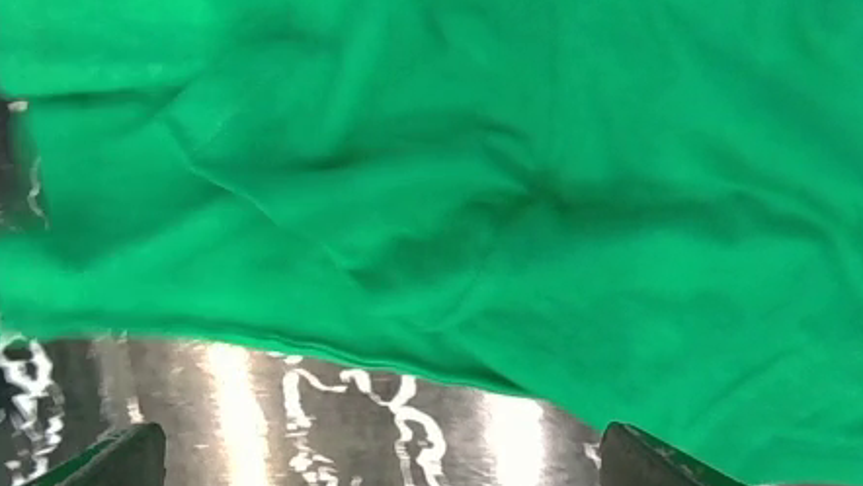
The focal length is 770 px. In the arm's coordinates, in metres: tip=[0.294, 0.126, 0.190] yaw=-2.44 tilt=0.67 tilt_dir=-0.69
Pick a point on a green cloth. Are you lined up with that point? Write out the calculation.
Green cloth: pixel (635, 145)
Where the gripper would land if lowered straight down: (440, 313)
Offset right in the picture: about 0.073 m
Offset up in the picture: about 0.063 m
Picture right, in the arm's axes = (cos(yaw), sin(yaw)) = (cos(-2.44), sin(-2.44)) = (-0.764, -0.645)
Picture up, in the arm's axes = (-sin(yaw), cos(yaw)) = (0.645, -0.764)
Move = offset right * picture right + offset up * picture up = 0.073 * (-0.764, -0.645) + 0.063 * (0.645, -0.764) = (-0.015, -0.095) m
Target = tip + move = (0.294, 0.126) + (-0.015, -0.095) = (0.279, 0.031) m
Distance to move = sqrt((-0.015)^2 + (-0.095)^2) = 0.096 m
Lined up (within 0.02 m)? 0.096 >= 0.02, so no
